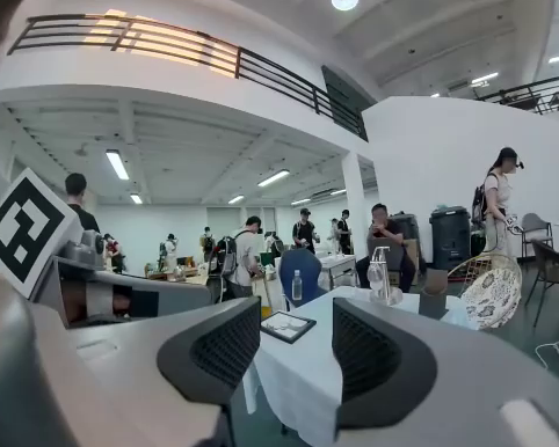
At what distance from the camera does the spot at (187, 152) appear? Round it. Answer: 2.84 meters
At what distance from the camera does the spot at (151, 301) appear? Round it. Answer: 0.11 meters
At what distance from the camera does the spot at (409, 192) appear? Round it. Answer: 2.62 meters
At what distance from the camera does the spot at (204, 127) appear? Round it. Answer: 2.24 meters
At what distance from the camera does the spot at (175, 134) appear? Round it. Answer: 2.27 meters
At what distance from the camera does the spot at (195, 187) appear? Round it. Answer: 4.74 meters
